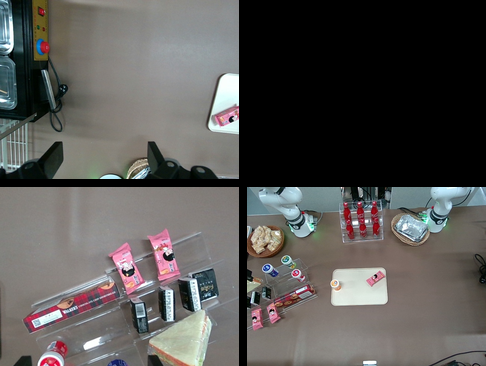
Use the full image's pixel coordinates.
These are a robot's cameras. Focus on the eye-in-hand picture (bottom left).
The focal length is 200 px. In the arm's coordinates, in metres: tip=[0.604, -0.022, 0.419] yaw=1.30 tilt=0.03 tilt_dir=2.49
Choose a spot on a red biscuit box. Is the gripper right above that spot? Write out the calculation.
Red biscuit box: pixel (72, 308)
Where the gripper would land: (99, 298)
Gap right in the image ≈ -0.065 m
Gap up in the image ≈ -0.023 m
Image right, in the arm's axes = (cos(yaw), sin(yaw)) = (cos(1.30), sin(1.30)) = (0.267, 0.964)
Image up, in the arm's axes = (-sin(yaw), cos(yaw)) = (-0.964, 0.267)
Move = gap right · image right + gap up · image up = -0.065 · (0.267, 0.964) + (-0.023) · (-0.964, 0.267) = (0.005, -0.069) m
Goal = tip + move = (0.604, -0.022) + (0.005, -0.069) = (0.609, -0.091) m
Distance to move = √(0.005² + (-0.069)²) = 0.069 m
Lined up (within 0.02 m)? 0.069 ≥ 0.02, so no
